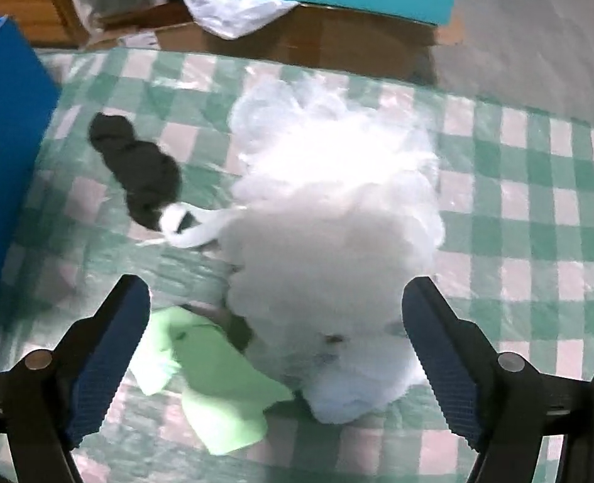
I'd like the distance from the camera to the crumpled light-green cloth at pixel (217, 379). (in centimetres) 20.5 cm
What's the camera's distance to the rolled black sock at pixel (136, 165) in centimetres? 25.2 cm
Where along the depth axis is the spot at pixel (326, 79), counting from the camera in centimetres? 31.2 cm
